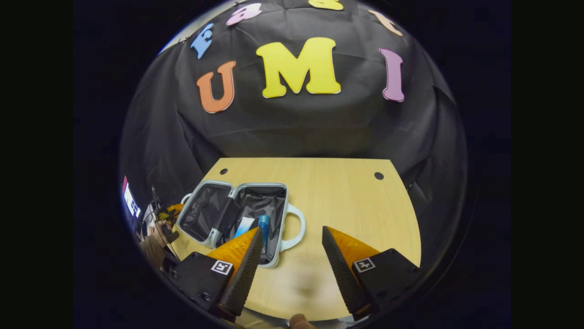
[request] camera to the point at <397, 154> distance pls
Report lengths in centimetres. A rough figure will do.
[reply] Roughly 69 cm.
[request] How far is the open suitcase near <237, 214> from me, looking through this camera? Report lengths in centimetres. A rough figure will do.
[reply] Roughly 49 cm.
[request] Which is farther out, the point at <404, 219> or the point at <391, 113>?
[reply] The point at <391, 113>.
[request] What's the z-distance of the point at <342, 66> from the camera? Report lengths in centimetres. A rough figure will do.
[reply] Roughly 43 cm.
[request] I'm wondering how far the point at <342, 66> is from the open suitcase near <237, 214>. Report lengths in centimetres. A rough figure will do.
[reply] Roughly 81 cm.
